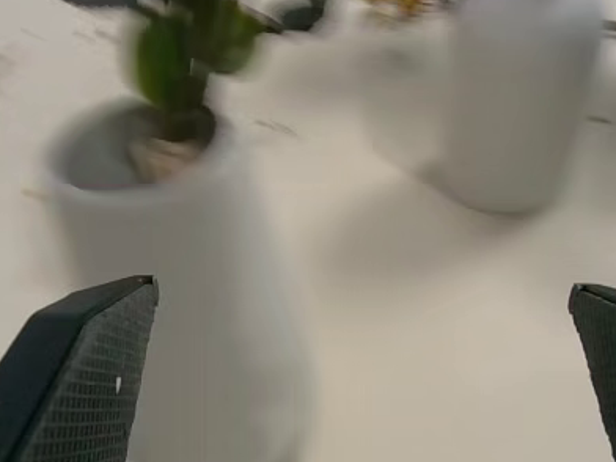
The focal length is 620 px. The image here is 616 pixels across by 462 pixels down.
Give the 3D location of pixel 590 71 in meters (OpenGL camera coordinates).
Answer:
(0.136, 0.077, -0.297)

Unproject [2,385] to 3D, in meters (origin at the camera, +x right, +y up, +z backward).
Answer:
(-0.033, -0.017, -0.066)

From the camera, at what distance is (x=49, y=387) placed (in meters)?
0.065

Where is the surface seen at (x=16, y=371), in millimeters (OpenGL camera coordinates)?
(-32, -16, -68)

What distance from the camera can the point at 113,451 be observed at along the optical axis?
80mm

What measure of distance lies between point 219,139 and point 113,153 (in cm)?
3.5

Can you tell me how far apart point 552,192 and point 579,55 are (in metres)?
0.081

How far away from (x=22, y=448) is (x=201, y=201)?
0.119m

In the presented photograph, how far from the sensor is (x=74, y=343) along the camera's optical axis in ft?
0.235

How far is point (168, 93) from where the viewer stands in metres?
0.169

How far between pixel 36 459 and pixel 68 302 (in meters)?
0.028

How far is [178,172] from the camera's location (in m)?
0.178

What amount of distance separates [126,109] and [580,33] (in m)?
0.207

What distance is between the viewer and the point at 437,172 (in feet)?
1.258

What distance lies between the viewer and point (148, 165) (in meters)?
0.183

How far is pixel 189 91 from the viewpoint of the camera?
171 mm

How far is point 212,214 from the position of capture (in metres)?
0.179
